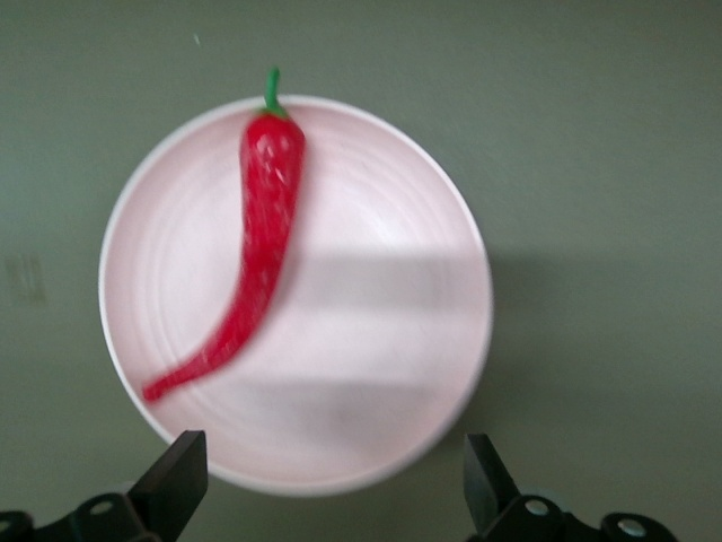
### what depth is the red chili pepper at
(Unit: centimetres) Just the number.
20.1

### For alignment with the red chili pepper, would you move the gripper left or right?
left

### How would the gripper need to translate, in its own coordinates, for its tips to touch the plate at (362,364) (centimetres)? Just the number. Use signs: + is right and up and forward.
(0.9, 1.0, 6.6)

